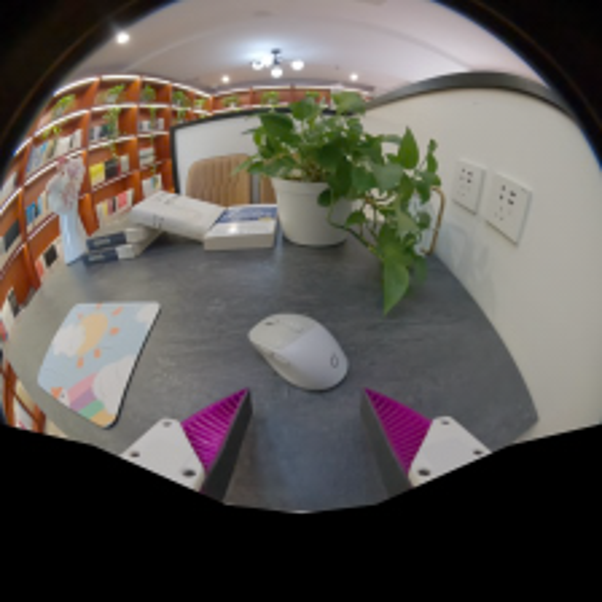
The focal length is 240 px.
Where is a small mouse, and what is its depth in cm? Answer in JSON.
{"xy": [296, 345], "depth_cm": 20.6}
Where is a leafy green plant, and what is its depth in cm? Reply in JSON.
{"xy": [391, 184], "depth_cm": 23.0}
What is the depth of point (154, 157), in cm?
214.0
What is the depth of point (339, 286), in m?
0.346
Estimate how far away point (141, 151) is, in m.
1.798
